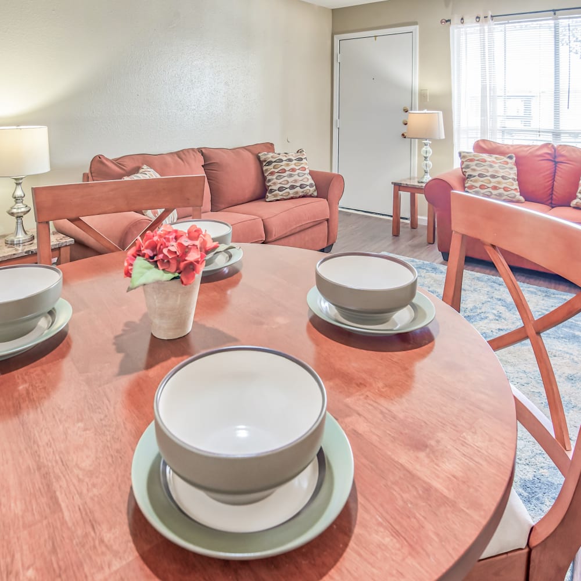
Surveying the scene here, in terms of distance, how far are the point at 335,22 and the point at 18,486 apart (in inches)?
236

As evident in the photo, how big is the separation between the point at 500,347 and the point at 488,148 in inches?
138

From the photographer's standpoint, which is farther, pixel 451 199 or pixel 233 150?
pixel 233 150

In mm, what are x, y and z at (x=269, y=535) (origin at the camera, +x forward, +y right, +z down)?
(465, -21, 239)

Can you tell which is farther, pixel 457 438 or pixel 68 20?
pixel 68 20

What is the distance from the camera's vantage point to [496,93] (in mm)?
4508

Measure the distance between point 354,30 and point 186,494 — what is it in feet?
19.1

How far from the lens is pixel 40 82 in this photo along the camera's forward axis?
10.4 ft

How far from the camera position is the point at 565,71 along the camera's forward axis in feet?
13.5

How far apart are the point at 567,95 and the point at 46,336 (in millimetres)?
4708

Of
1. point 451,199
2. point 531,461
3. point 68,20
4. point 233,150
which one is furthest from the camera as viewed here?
point 233,150

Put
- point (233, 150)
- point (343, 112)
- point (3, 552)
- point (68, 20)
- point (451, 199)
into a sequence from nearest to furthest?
point (3, 552), point (451, 199), point (68, 20), point (233, 150), point (343, 112)

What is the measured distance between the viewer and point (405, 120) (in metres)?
5.14

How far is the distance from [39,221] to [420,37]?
463 cm

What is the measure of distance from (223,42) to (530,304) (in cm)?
339

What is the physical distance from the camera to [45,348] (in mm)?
858

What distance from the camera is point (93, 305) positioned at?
1036 millimetres

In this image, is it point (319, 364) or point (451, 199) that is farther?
point (451, 199)

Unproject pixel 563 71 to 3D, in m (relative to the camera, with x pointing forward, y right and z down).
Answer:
(4.13, 2.36, -1.89)

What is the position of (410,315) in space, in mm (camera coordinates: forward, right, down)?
(950, 238, 49)

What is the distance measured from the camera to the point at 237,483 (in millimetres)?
440

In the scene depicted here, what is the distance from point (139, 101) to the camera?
3.79 metres

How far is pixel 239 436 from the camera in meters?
0.60
